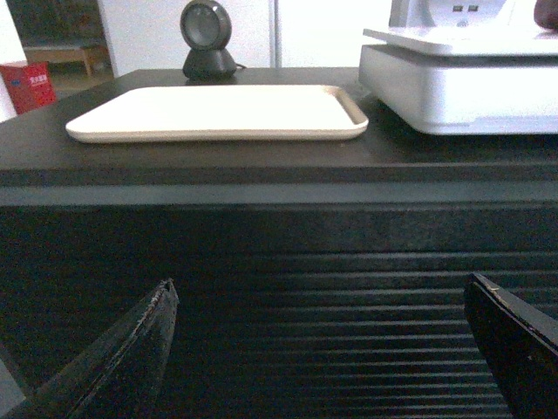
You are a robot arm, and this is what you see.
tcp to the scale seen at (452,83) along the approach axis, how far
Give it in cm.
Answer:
22.7 cm more.
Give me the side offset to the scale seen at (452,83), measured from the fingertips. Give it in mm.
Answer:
Approximately 129 mm right.
